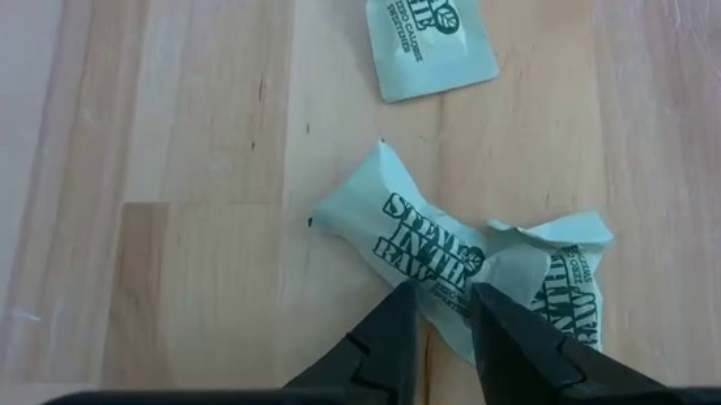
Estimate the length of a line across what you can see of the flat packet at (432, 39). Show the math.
Physical span ≈ 3.3 cm
Edge pixels: (372, 53), (485, 28)
Apparent span = sqrt((485 - 372)^2 + (53 - 28)^2) = 116 px
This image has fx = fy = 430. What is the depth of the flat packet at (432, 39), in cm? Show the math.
Distance from the camera = focal length * physical span / apparent span = 430 * 3.3 / 116 = 12.2 cm
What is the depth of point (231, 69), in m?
0.120
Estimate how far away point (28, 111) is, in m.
0.117
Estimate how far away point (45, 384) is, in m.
0.103
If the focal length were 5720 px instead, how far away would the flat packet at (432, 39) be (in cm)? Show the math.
Distance from the camera = focal length * physical span / apparent span = 5720 * 3.3 / 116 = 162.7 cm
